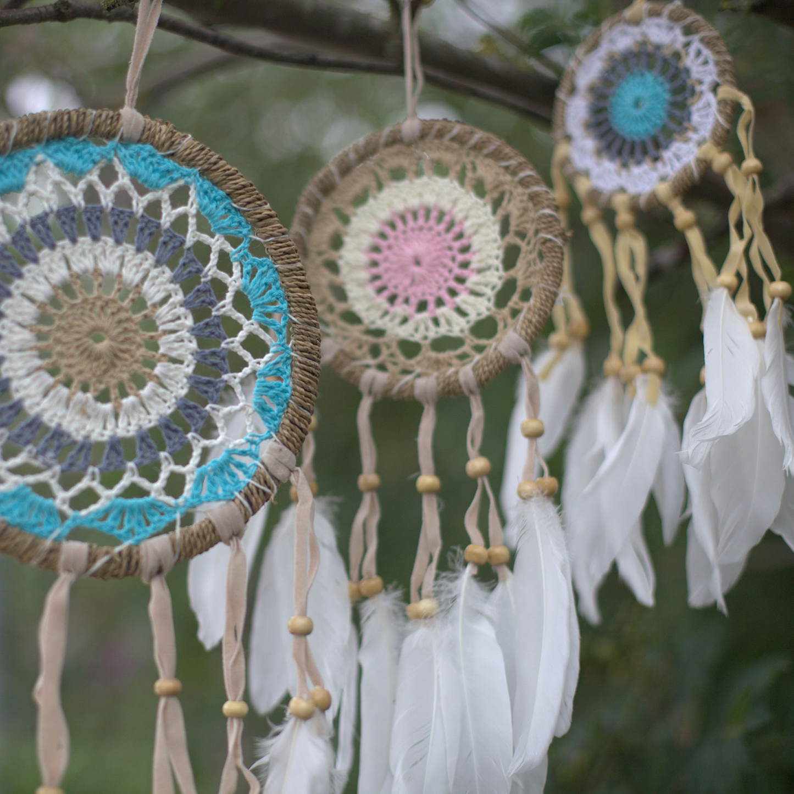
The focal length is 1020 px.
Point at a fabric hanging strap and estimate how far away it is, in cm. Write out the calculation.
Pixel: (305, 579)
Endpoints: (299, 468), (305, 697)
Size in pixels = √((305 − 299)² + (697 − 468)²) = 229 px
Real size ≈ 10.9 cm
Distance from the camera = focal length × real size ÷ size in pixels = 1020 × 10.9 ÷ 229 = 48.6 cm
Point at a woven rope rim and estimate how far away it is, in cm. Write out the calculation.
Pixel: (533, 198)
Endpoints: (360, 140), (531, 340)
Size in pixels = √((531 − 360)² + (340 − 140)²) = 263 px
Real size ≈ 14.4 cm
Distance from the camera = focal length × real size ÷ size in pixels = 1020 × 14.4 ÷ 263 = 55.8 cm
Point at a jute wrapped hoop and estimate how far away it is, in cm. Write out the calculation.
Pixel: (455, 221)
Endpoints: (357, 385), (495, 137)
Size in pixels = √((495 − 357)² + (385 − 137)²) = 284 px
Real size ≈ 15.8 cm
Distance from the camera = focal length × real size ÷ size in pixels = 1020 × 15.8 ÷ 284 = 56.7 cm
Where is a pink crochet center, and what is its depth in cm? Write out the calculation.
Pixel: (420, 260)
Endpoints: (399, 308), (442, 210)
Size in pixels = √((442 − 399)² + (308 − 210)²) = 107 px
Real size ≈ 6.0 cm
Distance from the camera = focal length × real size ÷ size in pixels = 1020 × 6.0 ÷ 107 = 57.2 cm
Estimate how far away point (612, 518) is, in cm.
56.6
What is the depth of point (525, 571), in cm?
52.6
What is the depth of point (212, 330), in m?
0.486
